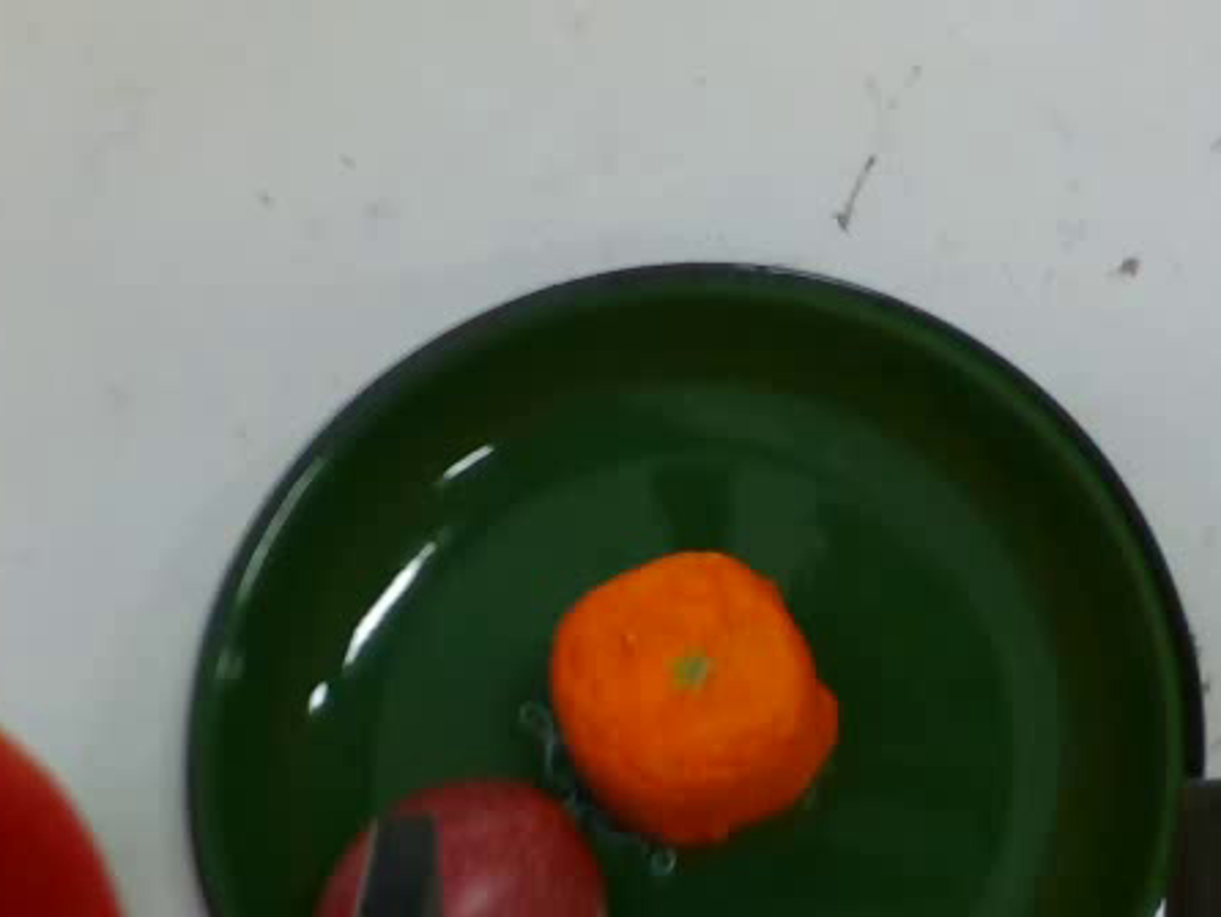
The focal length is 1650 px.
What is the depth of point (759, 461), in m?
0.41
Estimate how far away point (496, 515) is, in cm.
41.6
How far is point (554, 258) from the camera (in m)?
0.44
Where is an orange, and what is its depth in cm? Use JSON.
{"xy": [691, 699], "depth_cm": 34.3}
